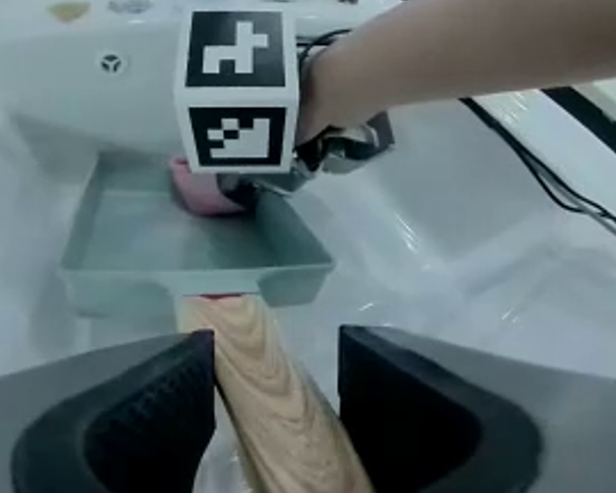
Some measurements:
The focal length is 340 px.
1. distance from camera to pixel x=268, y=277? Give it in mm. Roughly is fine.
191
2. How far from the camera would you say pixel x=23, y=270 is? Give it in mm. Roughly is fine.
177
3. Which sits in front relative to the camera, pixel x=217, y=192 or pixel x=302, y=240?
pixel x=302, y=240
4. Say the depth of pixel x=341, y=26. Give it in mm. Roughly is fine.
333
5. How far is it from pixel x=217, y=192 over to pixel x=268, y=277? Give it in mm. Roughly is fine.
131
